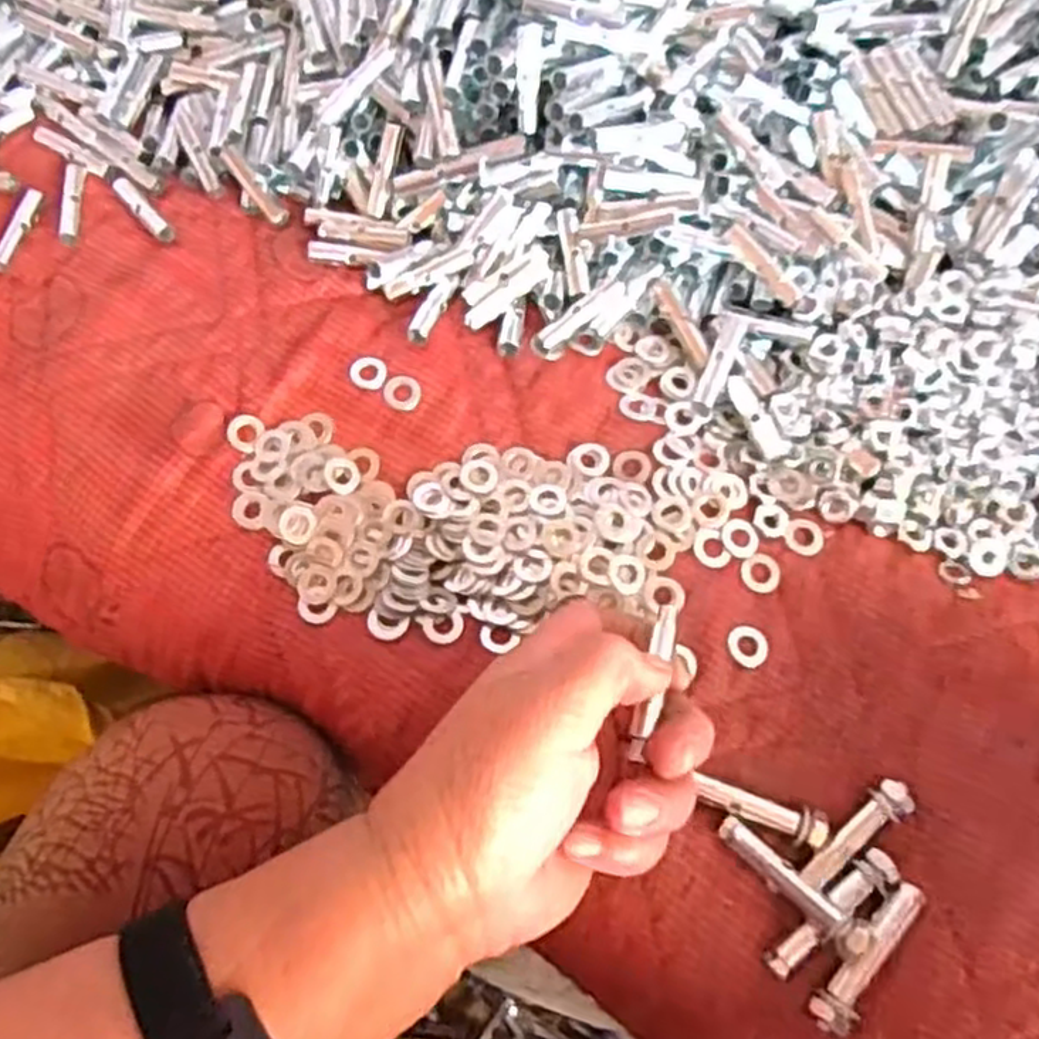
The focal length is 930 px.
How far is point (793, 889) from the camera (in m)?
0.32
